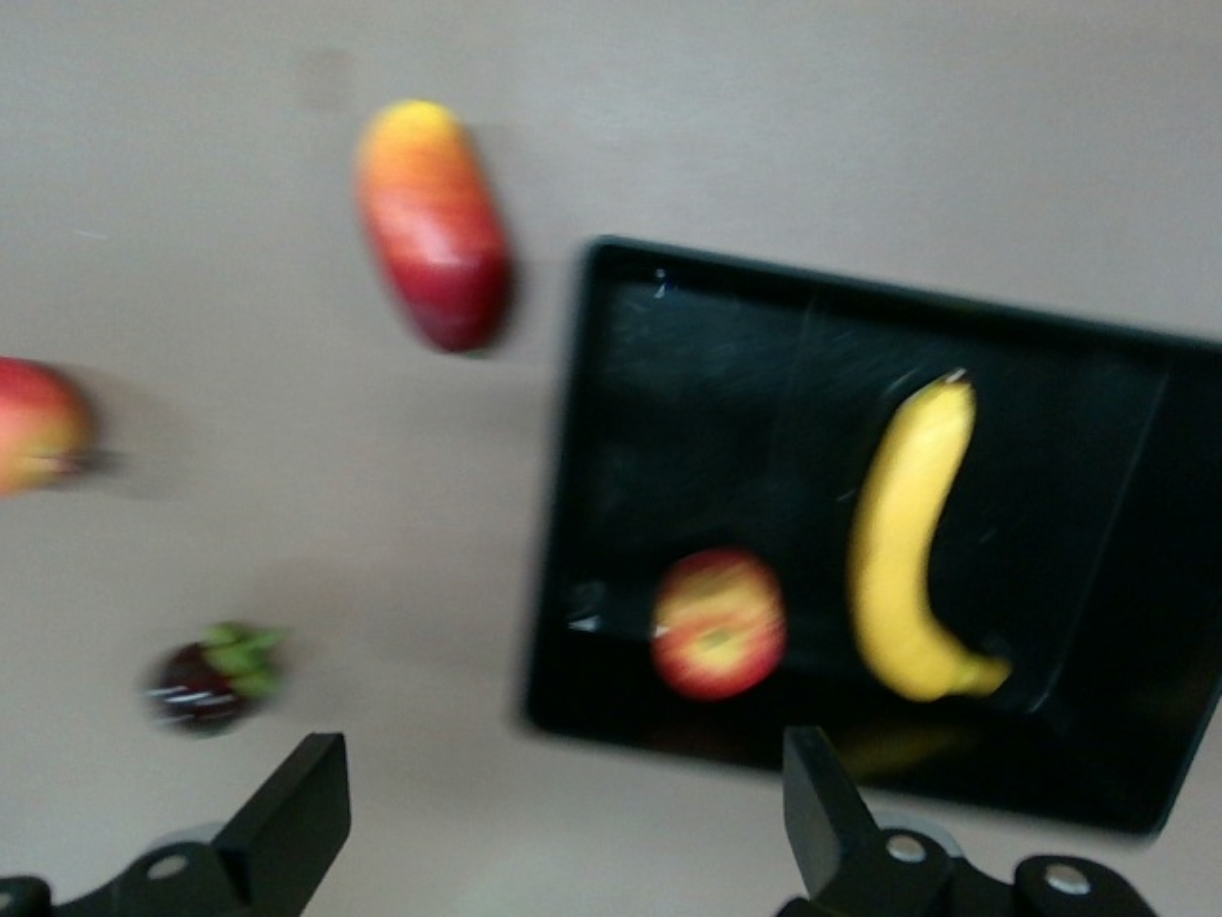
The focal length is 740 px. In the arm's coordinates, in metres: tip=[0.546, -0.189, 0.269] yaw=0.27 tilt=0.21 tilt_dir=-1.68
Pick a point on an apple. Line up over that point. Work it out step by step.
Apple: at (718, 610)
Where the gripper would land: (636, 441)
Offset right in the picture ≈ 0.046 m
Offset up in the picture ≈ -0.075 m
Picture right, in the arm's axes = (cos(yaw), sin(yaw)) = (cos(0.27), sin(0.27)) = (0.964, 0.267)
Picture up, in the arm's axes = (-sin(yaw), cos(yaw)) = (-0.267, 0.964)
Move = offset right * picture right + offset up * picture up = 0.046 * (0.964, 0.267) + (-0.075) * (-0.267, 0.964) = (0.064, -0.060) m
Target = tip + move = (0.546, -0.189) + (0.064, -0.060) = (0.610, -0.249) m
Distance to move = sqrt(0.064^2 + (-0.060)^2) = 0.088 m
Lined up before the move (within 0.02 m)? 0.088 >= 0.02, so no
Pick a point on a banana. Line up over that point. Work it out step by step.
Banana: at (905, 644)
Where the gripper would land: (636, 441)
Offset right in the picture ≈ 0.151 m
Offset up in the picture ≈ -0.106 m
Picture right, in the arm's axes = (cos(yaw), sin(yaw)) = (cos(0.27), sin(0.27)) = (0.964, 0.267)
Picture up, in the arm's axes = (-sin(yaw), cos(yaw)) = (-0.267, 0.964)
Move = offset right * picture right + offset up * picture up = 0.151 * (0.964, 0.267) + (-0.106) * (-0.267, 0.964) = (0.174, -0.062) m
Target = tip + move = (0.546, -0.189) + (0.174, -0.062) = (0.720, -0.251) m
Distance to move = sqrt(0.174^2 + (-0.062)^2) = 0.185 m
Lined up before the move (within 0.02 m)? 0.185 >= 0.02, so no
